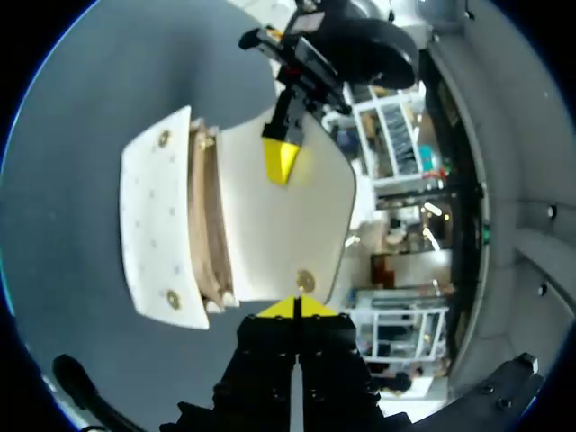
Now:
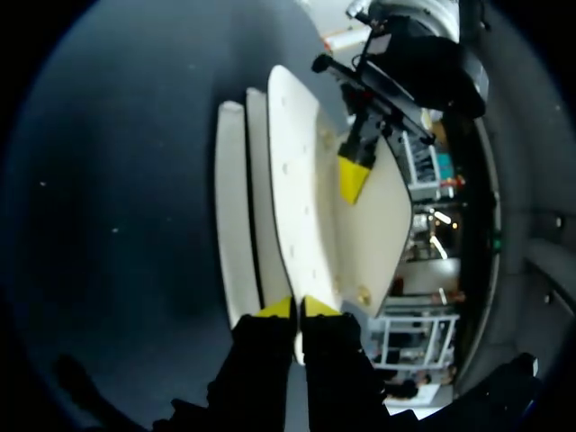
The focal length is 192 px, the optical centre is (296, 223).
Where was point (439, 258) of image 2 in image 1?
[432, 250]
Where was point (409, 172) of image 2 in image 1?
[391, 165]
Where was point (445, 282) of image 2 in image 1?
[437, 274]
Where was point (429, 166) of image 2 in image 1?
[412, 158]
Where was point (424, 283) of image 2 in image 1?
[416, 275]
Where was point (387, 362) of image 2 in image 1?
[378, 355]
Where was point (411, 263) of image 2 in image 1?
[403, 255]
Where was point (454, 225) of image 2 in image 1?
[446, 217]
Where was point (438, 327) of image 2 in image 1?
[427, 319]
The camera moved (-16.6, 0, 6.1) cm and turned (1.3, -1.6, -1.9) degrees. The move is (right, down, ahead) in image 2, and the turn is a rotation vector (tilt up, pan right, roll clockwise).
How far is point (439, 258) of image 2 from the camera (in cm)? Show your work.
Same point in image 1: (432, 250)
Lens distortion: too large to triangulate
Estimated depth ≈ 339.0 cm
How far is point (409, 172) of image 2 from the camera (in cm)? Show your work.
Same point in image 1: (391, 165)
Lens distortion: too large to triangulate
Estimated depth ≈ 231.7 cm
